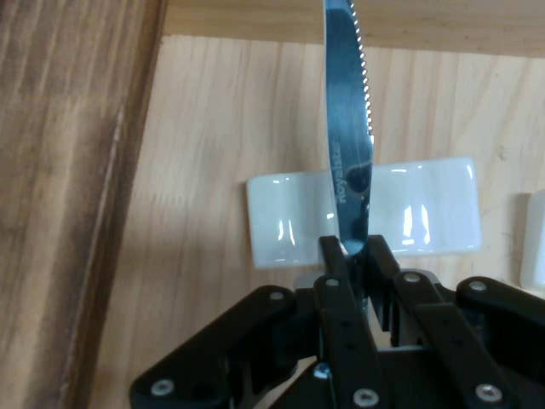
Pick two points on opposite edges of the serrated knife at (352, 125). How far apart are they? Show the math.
Physical span ≈ 1.4 cm
Endpoints: (327, 127), (370, 125)
Span in the image = √((370 - 327)² + (127 - 125)²) = 43 px
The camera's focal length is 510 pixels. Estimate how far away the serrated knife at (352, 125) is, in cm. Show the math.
Distance = focal length · physical span / span in the image = 510 · 1.4 / 43 = 16.6 cm
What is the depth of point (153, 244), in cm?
25.1
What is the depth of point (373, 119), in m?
0.25
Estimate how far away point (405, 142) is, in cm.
24.5
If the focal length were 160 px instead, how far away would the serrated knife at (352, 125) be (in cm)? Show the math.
Distance = focal length · physical span / span in the image = 160 · 1.4 / 43 = 5.2 cm
